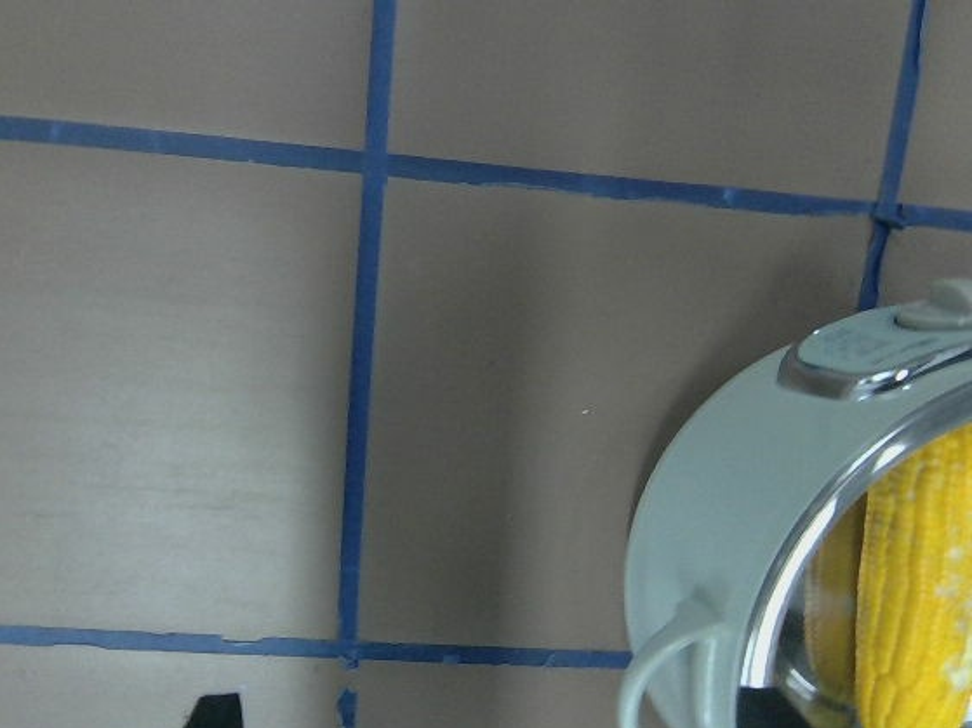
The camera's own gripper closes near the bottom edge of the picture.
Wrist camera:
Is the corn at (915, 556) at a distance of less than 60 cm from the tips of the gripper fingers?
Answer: yes
